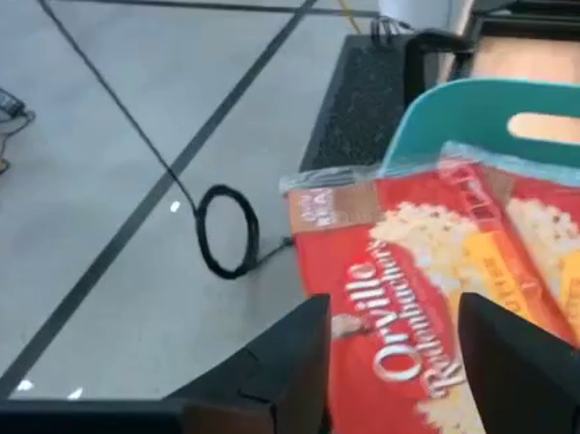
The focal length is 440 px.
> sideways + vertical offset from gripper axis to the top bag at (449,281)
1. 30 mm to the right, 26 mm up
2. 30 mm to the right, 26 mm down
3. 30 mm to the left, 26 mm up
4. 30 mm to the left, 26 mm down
2
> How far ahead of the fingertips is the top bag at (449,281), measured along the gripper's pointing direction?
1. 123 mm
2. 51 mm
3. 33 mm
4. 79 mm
4
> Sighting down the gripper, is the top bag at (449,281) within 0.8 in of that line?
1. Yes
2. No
2
